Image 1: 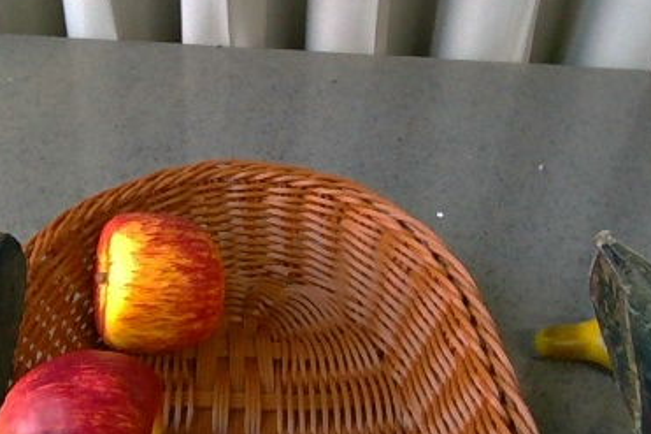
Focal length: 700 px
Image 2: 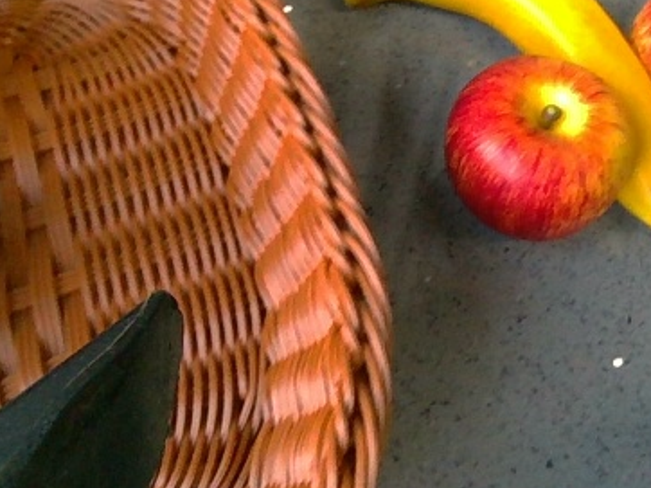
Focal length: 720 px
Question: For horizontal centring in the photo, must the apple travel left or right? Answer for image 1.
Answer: Right.

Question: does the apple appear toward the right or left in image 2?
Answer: Right.

